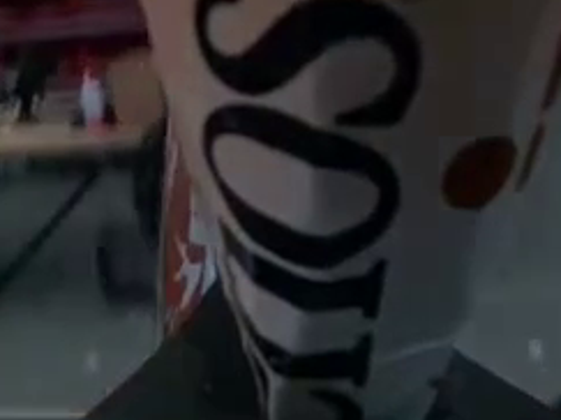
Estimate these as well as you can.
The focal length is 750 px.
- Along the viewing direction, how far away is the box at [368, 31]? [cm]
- 5.1 cm
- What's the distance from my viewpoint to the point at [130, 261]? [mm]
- 3012 mm
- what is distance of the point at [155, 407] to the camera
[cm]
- 6.2 cm
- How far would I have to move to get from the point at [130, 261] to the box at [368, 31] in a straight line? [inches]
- 119.4 in
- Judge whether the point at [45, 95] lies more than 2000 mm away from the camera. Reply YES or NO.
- YES
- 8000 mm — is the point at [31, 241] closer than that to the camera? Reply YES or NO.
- YES
